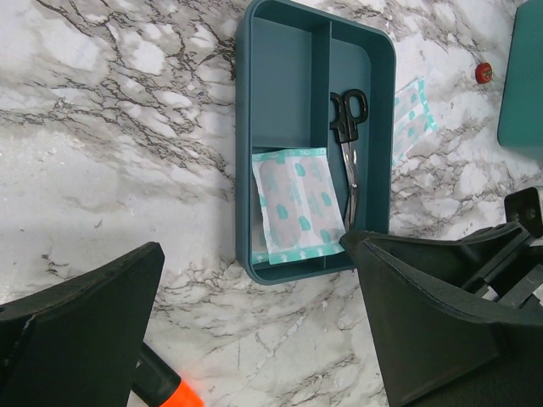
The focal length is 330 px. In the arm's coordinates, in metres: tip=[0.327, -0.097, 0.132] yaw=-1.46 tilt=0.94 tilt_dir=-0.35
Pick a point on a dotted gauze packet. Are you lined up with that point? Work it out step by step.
Dotted gauze packet: at (302, 222)
Where the gripper would land if lowered straight down: (182, 224)
Gap right in the picture: about 0.079 m
Gap up in the picture: about 0.000 m
Picture right, in the arm's axes = (cos(yaw), sin(yaw)) = (cos(-1.46), sin(-1.46)) = (0.111, -0.994)
Picture up, in the arm's axes = (-sin(yaw), cos(yaw)) = (0.994, 0.111)
Move = gap right * picture right + gap up * picture up = 0.079 * (0.111, -0.994) + 0.000 * (0.994, 0.111) = (0.009, -0.079) m
Goal = tip + move = (0.327, -0.097) + (0.009, -0.079) = (0.336, -0.176) m
Distance to move = sqrt(0.009^2 + (-0.079)^2) = 0.080 m
Lined up (within 0.02 m)? 0.080 >= 0.02, so no
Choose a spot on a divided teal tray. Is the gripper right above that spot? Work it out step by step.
Divided teal tray: at (300, 52)
Where the gripper would land if lowered straight down: (182, 224)
Gap right in the picture: about 0.101 m
Gap up in the picture: about 0.143 m
Picture right, in the arm's axes = (cos(yaw), sin(yaw)) = (cos(-1.46), sin(-1.46)) = (0.111, -0.994)
Picture up, in the arm's axes = (-sin(yaw), cos(yaw)) = (0.994, 0.111)
Move = gap right * picture right + gap up * picture up = 0.101 * (0.111, -0.994) + 0.143 * (0.994, 0.111) = (0.153, -0.085) m
Goal = tip + move = (0.327, -0.097) + (0.153, -0.085) = (0.480, -0.182) m
Distance to move = sqrt(0.153^2 + (-0.085)^2) = 0.175 m
Lined up (within 0.02 m)? 0.175 >= 0.02, so no
